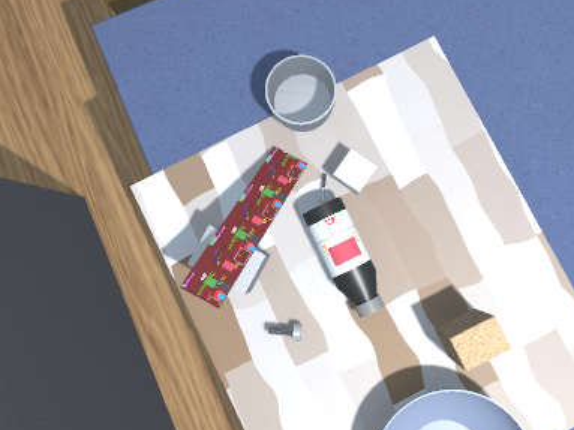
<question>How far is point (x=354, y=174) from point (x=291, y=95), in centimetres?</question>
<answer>12.5 cm</answer>
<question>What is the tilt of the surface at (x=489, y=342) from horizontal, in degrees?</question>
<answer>0 deg</answer>
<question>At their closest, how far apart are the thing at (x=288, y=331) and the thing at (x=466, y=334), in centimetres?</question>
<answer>14.7 cm</answer>
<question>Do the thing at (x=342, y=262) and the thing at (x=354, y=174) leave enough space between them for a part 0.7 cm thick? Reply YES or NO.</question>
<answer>YES</answer>
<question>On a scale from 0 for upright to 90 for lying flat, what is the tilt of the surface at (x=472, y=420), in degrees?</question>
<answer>55 deg</answer>
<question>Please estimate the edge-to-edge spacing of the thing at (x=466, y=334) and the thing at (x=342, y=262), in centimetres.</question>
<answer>6.4 cm</answer>
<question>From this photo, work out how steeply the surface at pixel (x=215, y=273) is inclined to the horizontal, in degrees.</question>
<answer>29 deg</answer>
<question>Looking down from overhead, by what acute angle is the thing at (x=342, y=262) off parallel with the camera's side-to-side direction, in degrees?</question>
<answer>65 deg</answer>
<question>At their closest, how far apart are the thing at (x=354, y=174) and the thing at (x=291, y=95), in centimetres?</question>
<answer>4.3 cm</answer>
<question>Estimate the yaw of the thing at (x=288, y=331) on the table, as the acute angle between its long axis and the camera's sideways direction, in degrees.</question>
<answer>5 deg</answer>
